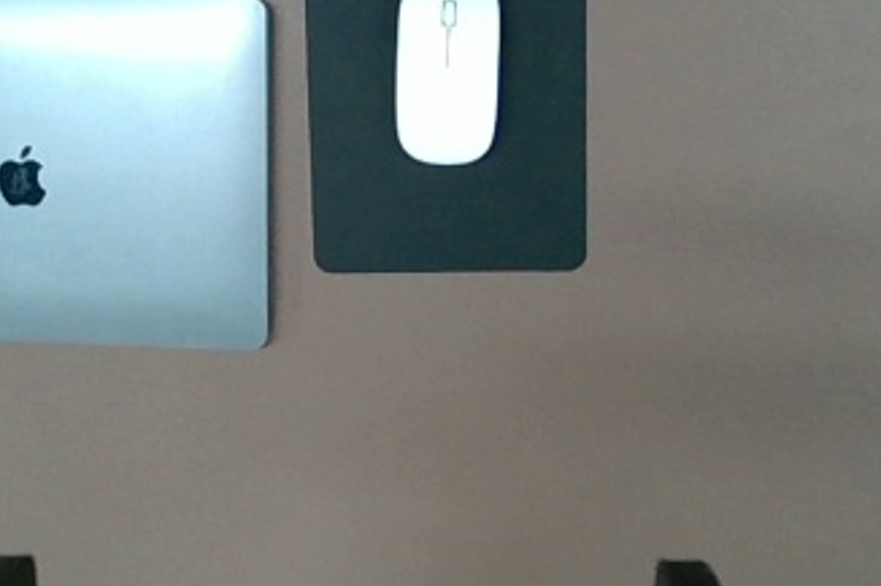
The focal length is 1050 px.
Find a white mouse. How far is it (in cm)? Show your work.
Position in the image: (447, 12)
Endpoints: (398, 64), (498, 64)
Size in the image = 498 − 398 = 100 px
Real size ≈ 5.7 cm
Distance from the camera = focal length × real size / size in the image = 1050 × 5.7 / 100 = 59.9 cm
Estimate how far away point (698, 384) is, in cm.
63.8
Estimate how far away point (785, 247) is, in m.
0.62
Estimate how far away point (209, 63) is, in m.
0.62
